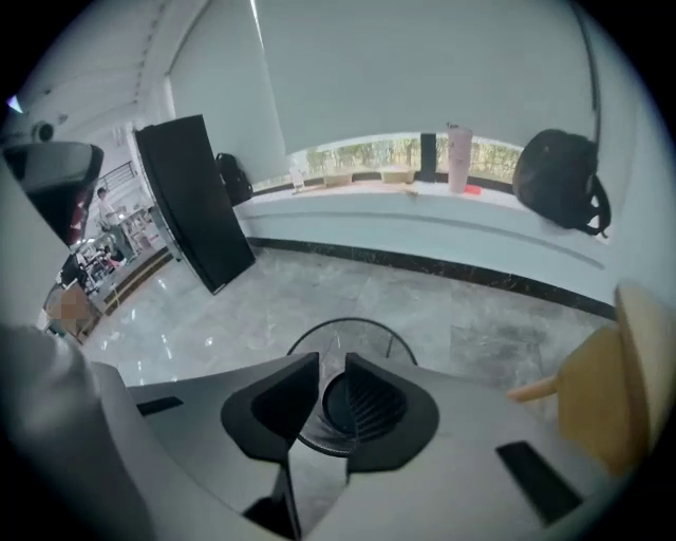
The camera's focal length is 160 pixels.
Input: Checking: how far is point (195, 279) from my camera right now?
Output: It's about 1040 millimetres away.
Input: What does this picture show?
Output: A fisheye view of a bright indoor room with a grey tiled floor, where a gripper with black jaws is held above a round black mesh basket in front of a white window ledge holding bags and other items.
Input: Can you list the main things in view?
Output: Backpacks, window ledge, blinds, tumbler, black panel, mesh basket, chair, gripper
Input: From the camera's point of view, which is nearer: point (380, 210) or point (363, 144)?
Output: It's point (380, 210).
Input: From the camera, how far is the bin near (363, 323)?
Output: About 595 millimetres.
